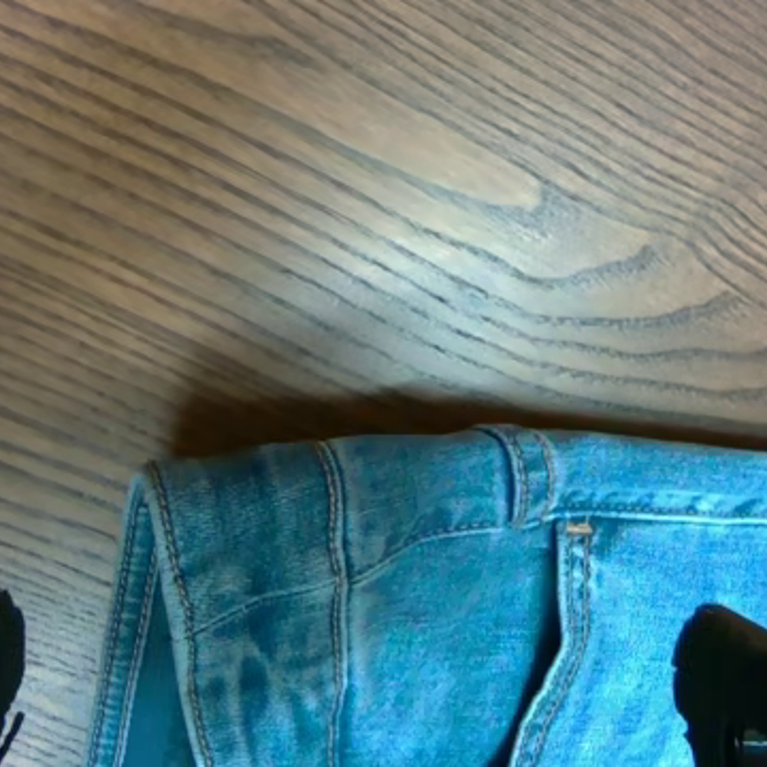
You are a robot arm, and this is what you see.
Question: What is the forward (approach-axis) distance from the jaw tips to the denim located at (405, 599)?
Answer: ~0.068 m

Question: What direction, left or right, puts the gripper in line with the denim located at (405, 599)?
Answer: right

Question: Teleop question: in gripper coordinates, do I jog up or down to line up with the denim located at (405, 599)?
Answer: down

